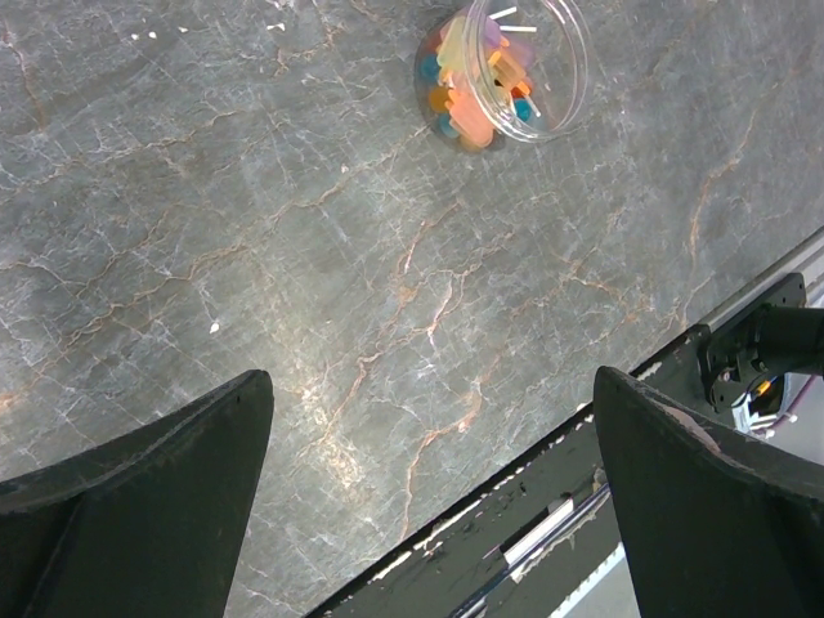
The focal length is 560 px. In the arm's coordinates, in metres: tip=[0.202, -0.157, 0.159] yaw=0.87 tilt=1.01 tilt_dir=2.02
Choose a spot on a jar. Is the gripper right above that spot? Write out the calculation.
Jar: at (502, 58)
Spot straight below the gripper: (265, 348)
Error right in the image ≈ 0.127 m
Error up in the image ≈ 0.164 m
Image right, in the arm's axes = (cos(yaw), sin(yaw)) = (cos(0.87), sin(0.87)) = (0.645, 0.764)
Image up, in the arm's axes = (-sin(yaw), cos(yaw)) = (-0.764, 0.645)
Move = error right × image right + error up × image up = 0.127 × (0.645, 0.764) + 0.164 × (-0.764, 0.645) = (-0.043, 0.203) m
New position = tip + move = (0.202, -0.157) + (-0.043, 0.203) = (0.159, 0.046) m
Distance to move = √((-0.043)² + 0.203²) = 0.208 m
Lined up (within 0.02 m)? 0.208 ≥ 0.02, so no
